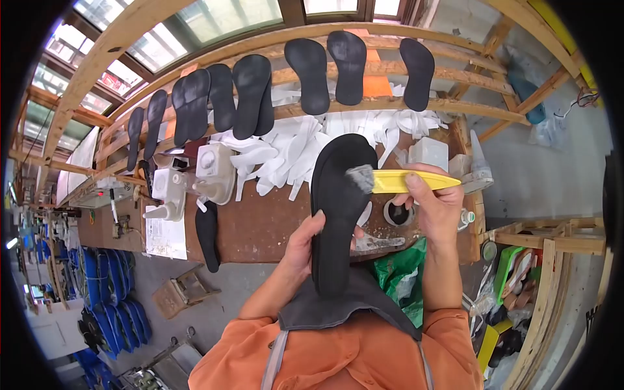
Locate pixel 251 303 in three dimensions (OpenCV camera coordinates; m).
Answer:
(-0.119, 0.202, 0.347)

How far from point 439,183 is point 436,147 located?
426mm

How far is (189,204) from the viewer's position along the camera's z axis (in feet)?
2.34

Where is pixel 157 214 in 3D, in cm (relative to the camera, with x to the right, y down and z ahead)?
(-57.4, 4.8, 58.5)

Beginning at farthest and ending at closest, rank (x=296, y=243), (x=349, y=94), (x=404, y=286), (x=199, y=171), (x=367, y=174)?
(x=404, y=286) → (x=199, y=171) → (x=349, y=94) → (x=296, y=243) → (x=367, y=174)

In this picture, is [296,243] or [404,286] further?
[404,286]

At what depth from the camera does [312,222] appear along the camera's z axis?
270mm

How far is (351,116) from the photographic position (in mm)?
606

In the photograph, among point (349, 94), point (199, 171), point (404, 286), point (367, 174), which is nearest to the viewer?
point (367, 174)

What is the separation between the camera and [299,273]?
0.32 m

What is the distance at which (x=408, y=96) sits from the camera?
311mm

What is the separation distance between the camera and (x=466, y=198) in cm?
59.4

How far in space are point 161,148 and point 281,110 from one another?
0.31 metres

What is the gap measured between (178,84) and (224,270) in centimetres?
137.6

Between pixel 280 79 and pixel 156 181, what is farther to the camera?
pixel 156 181

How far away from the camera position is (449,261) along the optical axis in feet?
0.78

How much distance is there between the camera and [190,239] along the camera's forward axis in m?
0.70

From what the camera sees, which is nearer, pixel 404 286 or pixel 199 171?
pixel 199 171

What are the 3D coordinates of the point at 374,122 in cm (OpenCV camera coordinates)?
(21.0, -26.8, 61.8)

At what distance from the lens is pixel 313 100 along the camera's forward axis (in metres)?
0.33

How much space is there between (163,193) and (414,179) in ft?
2.53

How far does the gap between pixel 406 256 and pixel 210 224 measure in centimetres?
70.8

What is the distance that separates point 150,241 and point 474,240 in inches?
56.02
